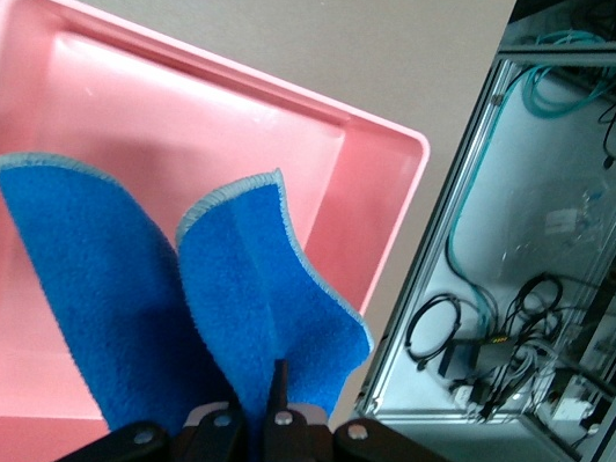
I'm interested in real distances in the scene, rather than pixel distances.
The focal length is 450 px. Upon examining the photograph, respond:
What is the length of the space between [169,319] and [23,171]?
6.8cm

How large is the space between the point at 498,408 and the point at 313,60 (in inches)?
60.96

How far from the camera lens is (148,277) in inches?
6.04

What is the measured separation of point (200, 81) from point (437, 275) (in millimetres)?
1077

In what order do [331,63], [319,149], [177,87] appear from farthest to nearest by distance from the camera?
[319,149] → [331,63] → [177,87]

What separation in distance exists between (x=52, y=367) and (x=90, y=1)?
27.4 centimetres

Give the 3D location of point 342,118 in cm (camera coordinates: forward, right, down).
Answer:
(34.2, 2.6, -8.6)

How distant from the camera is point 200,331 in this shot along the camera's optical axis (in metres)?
0.135

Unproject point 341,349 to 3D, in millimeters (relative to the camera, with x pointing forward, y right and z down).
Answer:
(169, 12, 44)

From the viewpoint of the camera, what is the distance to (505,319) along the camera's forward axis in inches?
56.35

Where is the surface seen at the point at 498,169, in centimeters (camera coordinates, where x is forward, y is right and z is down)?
(123.1, 51.9, -16.8)

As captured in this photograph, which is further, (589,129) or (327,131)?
(589,129)

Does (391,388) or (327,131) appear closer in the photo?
(327,131)

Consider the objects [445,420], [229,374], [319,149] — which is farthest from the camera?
[445,420]

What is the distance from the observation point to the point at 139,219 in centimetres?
15.7

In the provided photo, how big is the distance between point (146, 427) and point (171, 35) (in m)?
0.270

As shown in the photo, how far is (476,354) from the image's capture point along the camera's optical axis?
1401 mm

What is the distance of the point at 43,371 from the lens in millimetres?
349

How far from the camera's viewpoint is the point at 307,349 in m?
0.163

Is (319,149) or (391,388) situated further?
(391,388)

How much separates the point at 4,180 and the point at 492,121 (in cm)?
120.8

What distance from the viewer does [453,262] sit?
1.272 metres

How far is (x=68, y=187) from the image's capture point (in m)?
0.147
